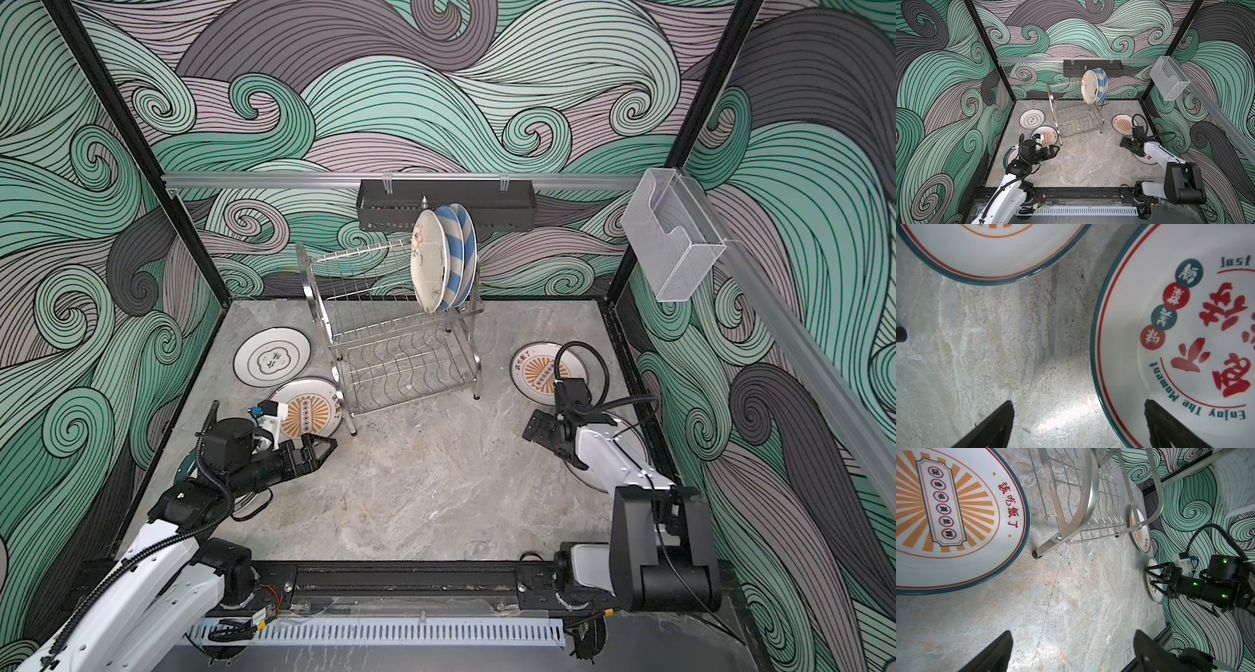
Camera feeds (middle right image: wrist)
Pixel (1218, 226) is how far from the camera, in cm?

8.5 cm

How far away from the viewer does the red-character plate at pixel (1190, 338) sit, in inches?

3.9 in

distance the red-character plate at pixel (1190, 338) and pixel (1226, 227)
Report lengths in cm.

7.4 cm

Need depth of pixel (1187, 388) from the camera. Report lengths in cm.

10.4 cm

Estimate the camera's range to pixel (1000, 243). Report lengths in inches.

4.4 in

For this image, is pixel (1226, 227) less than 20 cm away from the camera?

yes

